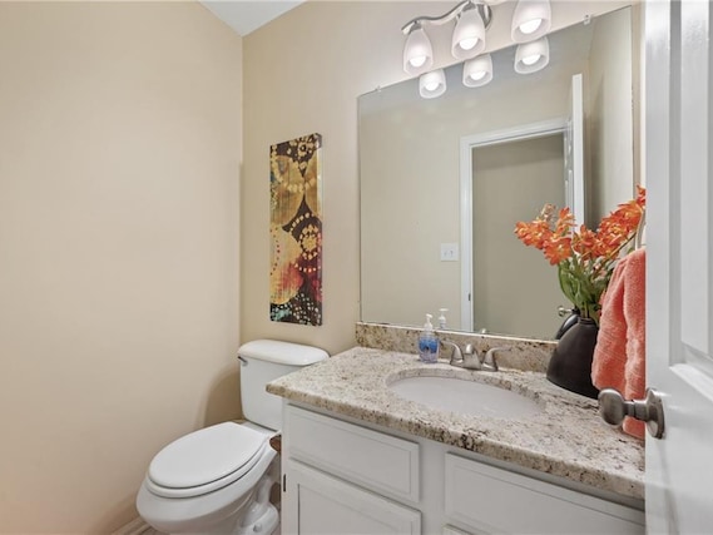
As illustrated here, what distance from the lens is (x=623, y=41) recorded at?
3.35ft

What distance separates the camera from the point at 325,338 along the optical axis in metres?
1.56

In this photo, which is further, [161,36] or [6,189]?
[161,36]

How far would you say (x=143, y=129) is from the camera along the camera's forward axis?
1399mm

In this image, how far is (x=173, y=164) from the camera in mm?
1505

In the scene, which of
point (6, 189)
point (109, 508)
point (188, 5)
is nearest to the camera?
point (6, 189)

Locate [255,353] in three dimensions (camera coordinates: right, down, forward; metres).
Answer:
(-0.46, 0.39, 1.51)

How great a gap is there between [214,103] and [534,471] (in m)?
1.92

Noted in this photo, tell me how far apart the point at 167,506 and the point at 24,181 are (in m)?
1.15

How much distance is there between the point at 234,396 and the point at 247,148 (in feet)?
4.42

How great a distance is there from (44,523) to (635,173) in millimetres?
2171

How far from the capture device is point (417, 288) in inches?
53.3

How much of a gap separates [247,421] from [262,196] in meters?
1.11

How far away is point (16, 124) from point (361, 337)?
1406mm

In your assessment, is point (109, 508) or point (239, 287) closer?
point (109, 508)

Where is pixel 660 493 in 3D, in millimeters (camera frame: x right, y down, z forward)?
(396, 295, 464)

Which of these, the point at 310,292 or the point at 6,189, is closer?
the point at 6,189

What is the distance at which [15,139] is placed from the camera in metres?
1.05

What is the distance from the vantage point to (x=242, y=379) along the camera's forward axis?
1569 millimetres

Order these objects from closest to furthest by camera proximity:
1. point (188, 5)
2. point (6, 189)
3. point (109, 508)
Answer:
point (6, 189)
point (109, 508)
point (188, 5)

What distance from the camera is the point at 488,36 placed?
3.99 ft

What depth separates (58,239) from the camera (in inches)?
45.2

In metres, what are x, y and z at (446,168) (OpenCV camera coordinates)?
(0.34, -0.38, 1.31)
